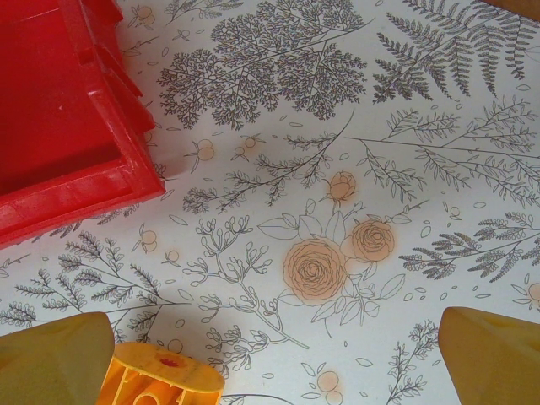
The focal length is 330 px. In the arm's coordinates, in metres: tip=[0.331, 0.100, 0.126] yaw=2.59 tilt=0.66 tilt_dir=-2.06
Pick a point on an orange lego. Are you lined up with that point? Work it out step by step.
Orange lego: pixel (165, 378)
Going straight down, the gripper lands at: (284, 299)
Error right in the image ≈ -0.057 m
Error up in the image ≈ -0.033 m
Image right, in the arm's axes = (cos(yaw), sin(yaw)) = (cos(2.59), sin(2.59)) = (-0.852, 0.524)
Image up, in the arm's axes = (-sin(yaw), cos(yaw)) = (-0.524, -0.852)
Move = error right × image right + error up × image up = -0.057 × (-0.852, 0.524) + (-0.033) × (-0.524, -0.852) = (0.066, -0.002) m
Goal = tip + move = (0.331, 0.100) + (0.066, -0.002) = (0.397, 0.098) m
Length of the move = √(0.066² + (-0.002)²) = 0.066 m
Lined up (within 0.02 m)? 0.066 ≥ 0.02, so no
